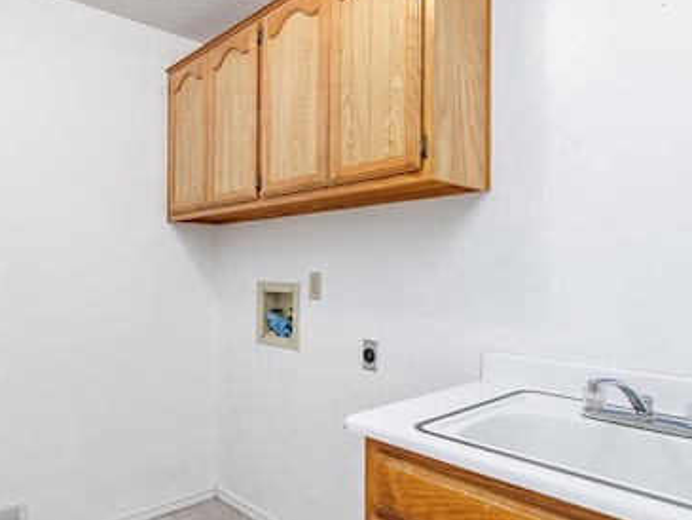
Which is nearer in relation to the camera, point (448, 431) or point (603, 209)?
point (448, 431)

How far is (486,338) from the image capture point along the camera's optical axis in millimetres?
1661

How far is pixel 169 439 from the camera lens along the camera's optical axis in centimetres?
247

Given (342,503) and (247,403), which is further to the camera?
(247,403)

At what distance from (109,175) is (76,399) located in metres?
1.04

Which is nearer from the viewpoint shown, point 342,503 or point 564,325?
point 564,325

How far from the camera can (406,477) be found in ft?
3.75

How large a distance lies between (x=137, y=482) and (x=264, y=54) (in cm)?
203

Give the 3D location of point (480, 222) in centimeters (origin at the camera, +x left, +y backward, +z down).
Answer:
(-41, -168, -11)

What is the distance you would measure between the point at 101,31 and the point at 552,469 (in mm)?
2444

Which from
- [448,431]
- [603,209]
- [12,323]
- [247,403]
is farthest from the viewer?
[247,403]

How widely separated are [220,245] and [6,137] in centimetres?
112

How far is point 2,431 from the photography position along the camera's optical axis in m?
1.92

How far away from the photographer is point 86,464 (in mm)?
2162

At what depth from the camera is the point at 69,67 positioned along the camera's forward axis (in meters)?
2.14

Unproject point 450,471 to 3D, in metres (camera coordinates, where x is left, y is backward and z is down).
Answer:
(-0.21, -1.07, 0.44)

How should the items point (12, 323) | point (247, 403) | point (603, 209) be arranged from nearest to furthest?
point (603, 209), point (12, 323), point (247, 403)

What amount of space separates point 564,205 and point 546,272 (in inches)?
7.6

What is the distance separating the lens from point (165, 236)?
8.11ft

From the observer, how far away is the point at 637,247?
1.40 m

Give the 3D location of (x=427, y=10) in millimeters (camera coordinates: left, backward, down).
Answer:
(-210, -1439, -676)

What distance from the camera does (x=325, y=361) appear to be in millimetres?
2136

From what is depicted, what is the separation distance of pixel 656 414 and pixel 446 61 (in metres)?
1.04
